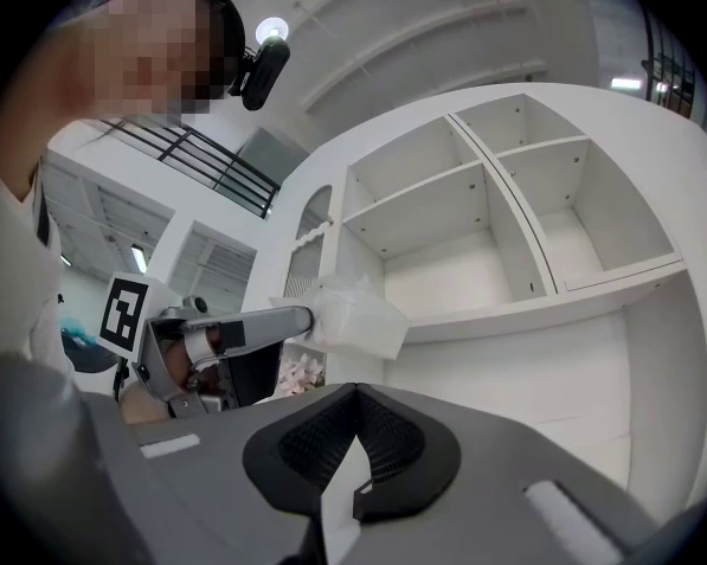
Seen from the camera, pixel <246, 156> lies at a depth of 2.72 metres.
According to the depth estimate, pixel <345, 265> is 0.48 metres from the camera.
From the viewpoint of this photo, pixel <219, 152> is 2.01 metres away.
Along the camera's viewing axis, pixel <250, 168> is 2.34 metres out.
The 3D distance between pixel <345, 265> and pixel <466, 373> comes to 0.43 metres.
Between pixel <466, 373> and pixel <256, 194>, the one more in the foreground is pixel <466, 373>.
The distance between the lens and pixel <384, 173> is 0.67 metres.
